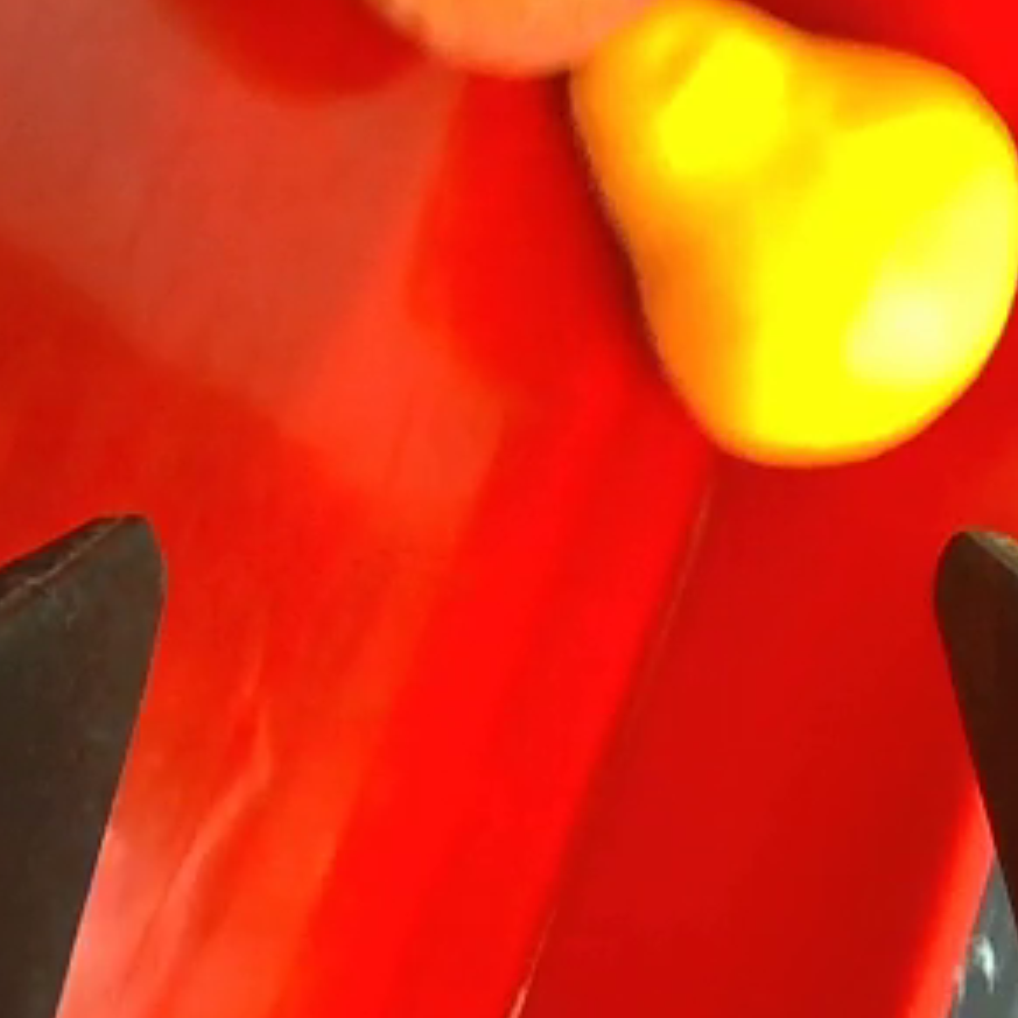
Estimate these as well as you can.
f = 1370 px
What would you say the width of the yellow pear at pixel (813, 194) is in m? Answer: 0.070 m
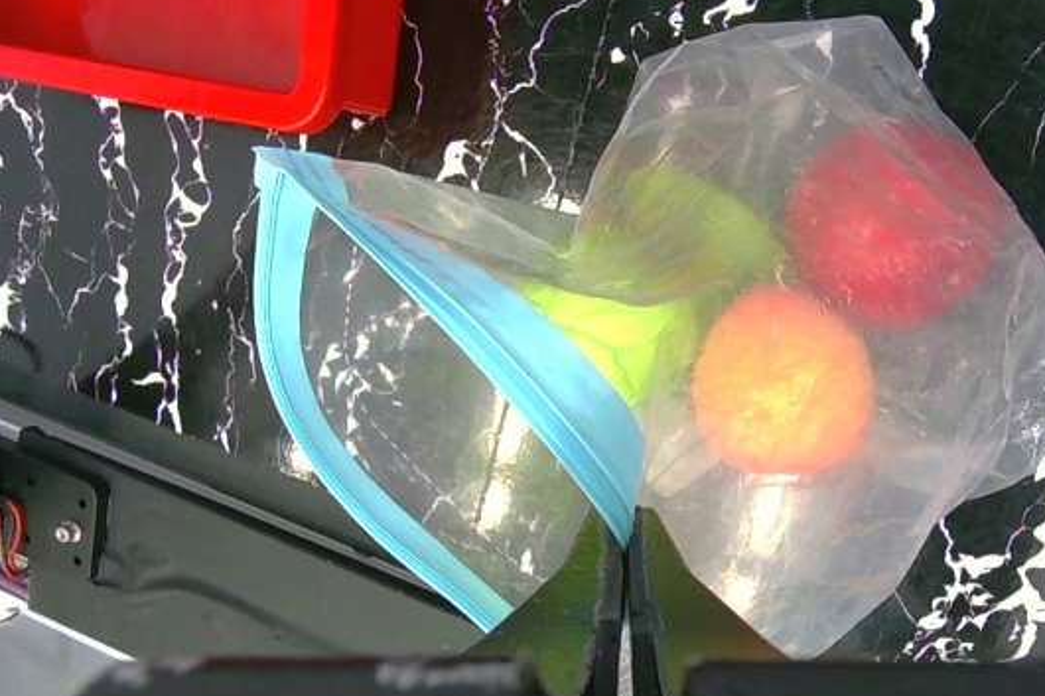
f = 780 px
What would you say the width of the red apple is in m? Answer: 0.087 m
